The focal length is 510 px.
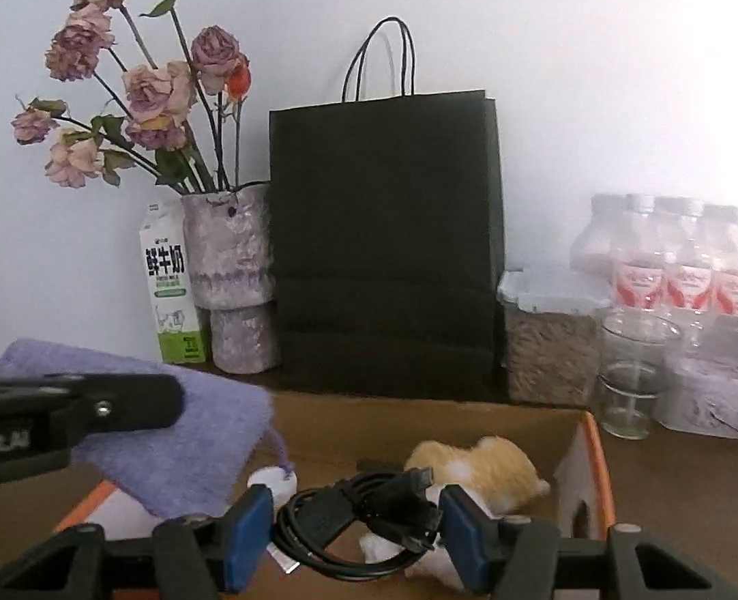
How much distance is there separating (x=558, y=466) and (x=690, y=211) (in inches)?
13.01

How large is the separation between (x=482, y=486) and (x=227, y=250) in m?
0.414

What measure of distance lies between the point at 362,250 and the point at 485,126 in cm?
18.7

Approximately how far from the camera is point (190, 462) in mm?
174

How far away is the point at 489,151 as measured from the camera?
47.0 centimetres

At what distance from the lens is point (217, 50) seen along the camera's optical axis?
1.524 ft

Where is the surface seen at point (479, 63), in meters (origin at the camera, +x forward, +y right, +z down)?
(0.549, 0.130, -0.284)

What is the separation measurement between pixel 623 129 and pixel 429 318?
0.320 m

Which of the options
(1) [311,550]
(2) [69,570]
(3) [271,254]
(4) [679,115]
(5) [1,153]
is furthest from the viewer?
(5) [1,153]

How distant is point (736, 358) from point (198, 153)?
25.92 inches

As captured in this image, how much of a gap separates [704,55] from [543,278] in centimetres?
34.7

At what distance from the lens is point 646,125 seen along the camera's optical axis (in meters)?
0.500

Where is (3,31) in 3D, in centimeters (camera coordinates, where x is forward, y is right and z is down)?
(79.3, -79.0, -64.1)

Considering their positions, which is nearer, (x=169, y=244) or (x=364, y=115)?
(x=364, y=115)

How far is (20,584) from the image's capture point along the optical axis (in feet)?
0.188

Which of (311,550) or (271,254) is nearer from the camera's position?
(311,550)

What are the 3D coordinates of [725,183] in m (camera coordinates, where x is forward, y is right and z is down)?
(0.478, 0.414, -0.153)

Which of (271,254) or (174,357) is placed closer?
(271,254)

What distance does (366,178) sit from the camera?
1.736ft

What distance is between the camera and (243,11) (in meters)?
0.621

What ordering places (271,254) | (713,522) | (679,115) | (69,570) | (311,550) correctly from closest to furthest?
1. (69,570)
2. (311,550)
3. (713,522)
4. (679,115)
5. (271,254)

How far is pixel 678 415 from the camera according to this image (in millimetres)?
444

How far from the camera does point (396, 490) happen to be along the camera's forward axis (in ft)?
0.467
